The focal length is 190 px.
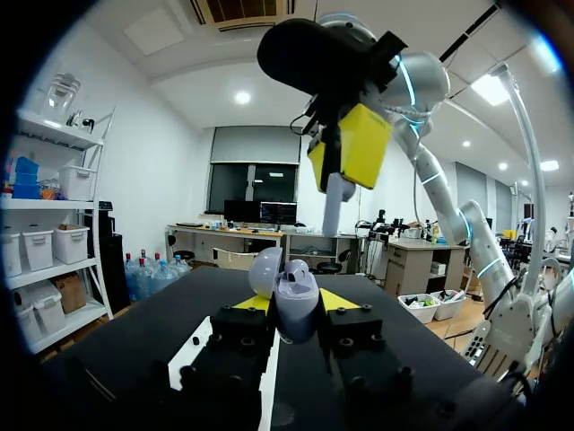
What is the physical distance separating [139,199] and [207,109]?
1614mm

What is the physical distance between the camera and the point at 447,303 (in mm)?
1139

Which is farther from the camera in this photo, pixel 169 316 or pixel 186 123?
pixel 186 123

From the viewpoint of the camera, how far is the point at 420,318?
1.188 metres

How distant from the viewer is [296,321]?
0.305 feet

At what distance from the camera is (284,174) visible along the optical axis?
10.124 ft

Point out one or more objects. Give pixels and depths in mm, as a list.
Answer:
- earbud (332, 201): 88 mm

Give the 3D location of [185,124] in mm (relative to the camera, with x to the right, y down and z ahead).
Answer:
(-1781, -1530, 2383)

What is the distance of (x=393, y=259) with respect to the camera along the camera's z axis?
1780mm

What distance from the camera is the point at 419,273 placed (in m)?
1.533

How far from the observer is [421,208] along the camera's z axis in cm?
283.4

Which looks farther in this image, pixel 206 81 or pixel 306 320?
pixel 206 81

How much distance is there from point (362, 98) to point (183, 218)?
10.581 feet

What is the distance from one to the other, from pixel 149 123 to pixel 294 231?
246.1 centimetres

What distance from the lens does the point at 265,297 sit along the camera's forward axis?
3.89 inches

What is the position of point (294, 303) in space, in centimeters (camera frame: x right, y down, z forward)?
(-0.1, 4.4, 9.2)

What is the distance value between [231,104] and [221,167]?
120.1 cm
